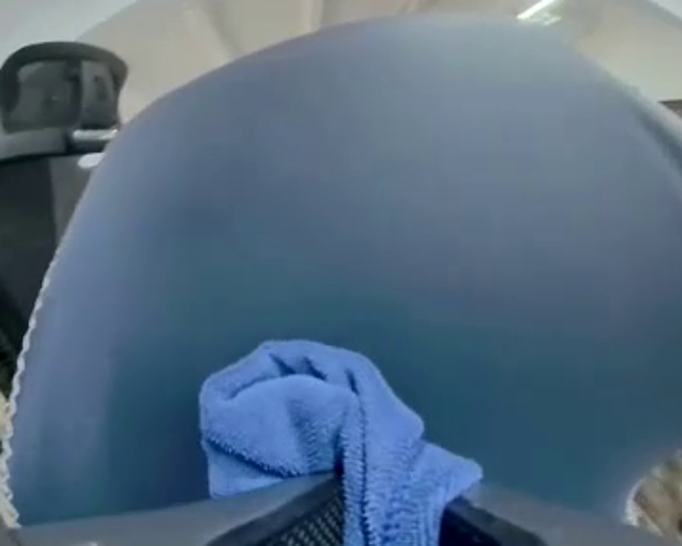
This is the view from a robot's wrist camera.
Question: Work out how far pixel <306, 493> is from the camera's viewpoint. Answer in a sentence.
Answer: The camera is separated from pixel <306, 493> by 76 millimeters.

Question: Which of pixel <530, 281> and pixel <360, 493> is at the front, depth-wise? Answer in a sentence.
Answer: Comparing how far pixel <530, 281> and pixel <360, 493> are from the camera, the nearer is pixel <360, 493>.

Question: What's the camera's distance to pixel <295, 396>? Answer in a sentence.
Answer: In this image, the depth of pixel <295, 396> is roughly 101 millimeters.

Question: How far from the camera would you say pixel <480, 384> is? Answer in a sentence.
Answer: The distance between the lens and pixel <480, 384> is 111 millimeters.

